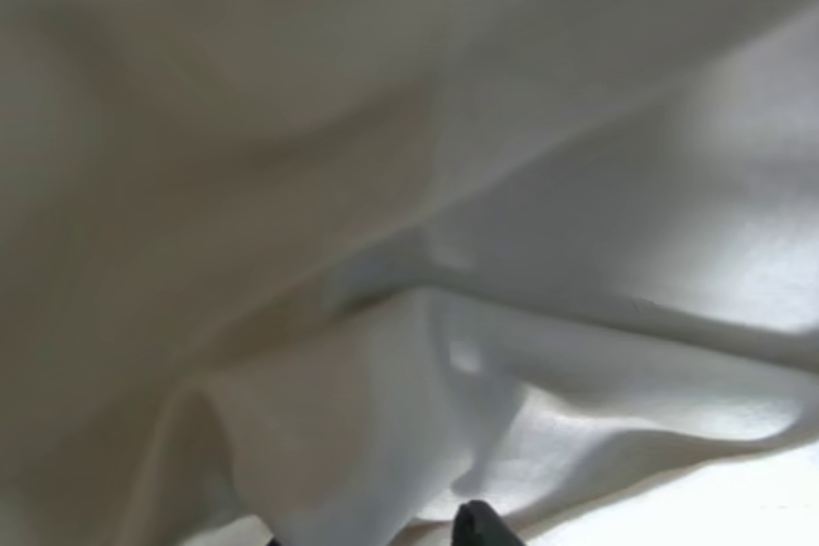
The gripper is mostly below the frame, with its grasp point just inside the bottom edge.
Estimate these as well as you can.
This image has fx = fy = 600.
Compared with the fingertips, the cloth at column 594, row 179 sits off to the side by 3.3 cm right.
The approach-axis offset between the TCP and the cloth is 2.6 cm.
In the wrist camera frame, the gripper points at the cloth by going up.
